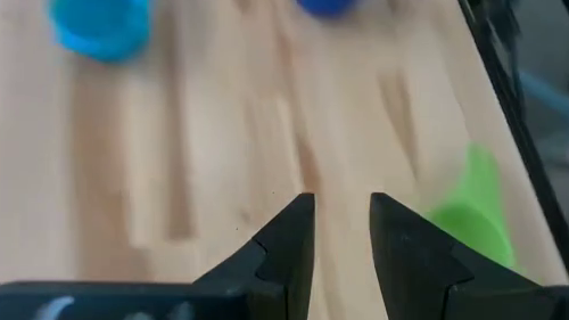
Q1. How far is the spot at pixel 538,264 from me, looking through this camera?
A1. About 31.7 centimeters.

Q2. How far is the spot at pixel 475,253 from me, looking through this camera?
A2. About 6.6 centimeters.

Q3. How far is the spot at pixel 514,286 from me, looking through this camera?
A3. About 5.6 centimeters.

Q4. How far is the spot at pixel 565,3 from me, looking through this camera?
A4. About 170.4 centimeters.

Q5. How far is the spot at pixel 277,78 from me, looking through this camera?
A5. About 33.8 centimeters.

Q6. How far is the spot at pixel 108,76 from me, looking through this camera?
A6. About 31.4 centimeters.

